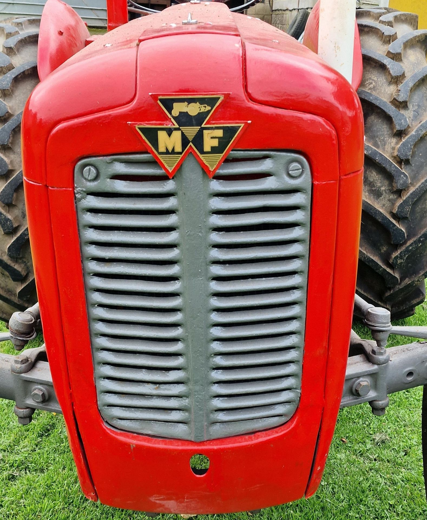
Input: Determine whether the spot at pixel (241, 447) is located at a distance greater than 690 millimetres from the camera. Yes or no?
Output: yes
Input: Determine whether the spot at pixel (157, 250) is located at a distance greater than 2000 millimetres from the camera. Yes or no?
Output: no
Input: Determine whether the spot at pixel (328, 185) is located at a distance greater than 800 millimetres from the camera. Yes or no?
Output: yes
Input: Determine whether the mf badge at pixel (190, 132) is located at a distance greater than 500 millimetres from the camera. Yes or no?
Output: yes
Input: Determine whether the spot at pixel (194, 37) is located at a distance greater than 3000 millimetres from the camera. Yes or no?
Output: no
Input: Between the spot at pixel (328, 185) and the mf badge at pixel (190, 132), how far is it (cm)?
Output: Roughly 22.8 centimetres in a straight line.
